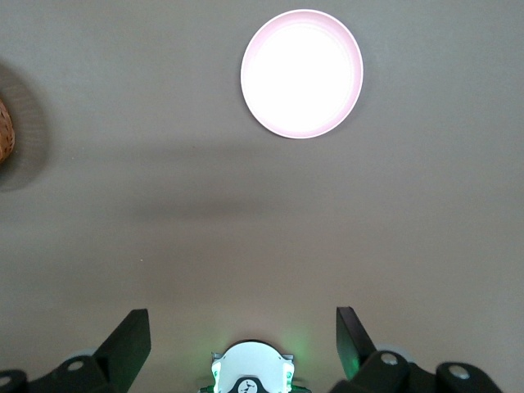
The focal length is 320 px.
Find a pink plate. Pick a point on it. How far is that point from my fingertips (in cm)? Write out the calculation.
Where the fingertips would meet: at (243, 313), depth ~ 16.4 cm
Pink plate: at (302, 73), depth ~ 51.8 cm
Ahead = object depth - fingertip depth = 51.8 - 16.4 = 35.4 cm
Right of the fingertips ~ 7.4 cm
Down from the fingertips ~ -26.4 cm
Straight-line distance = sqrt(ahead**2 + right**2 + down**2) = sqrt(35.4**2 + 7.4**2 + (-26.4)**2) = 44.8 cm
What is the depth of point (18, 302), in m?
0.70
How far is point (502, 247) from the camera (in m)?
0.61
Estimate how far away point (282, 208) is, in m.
0.60
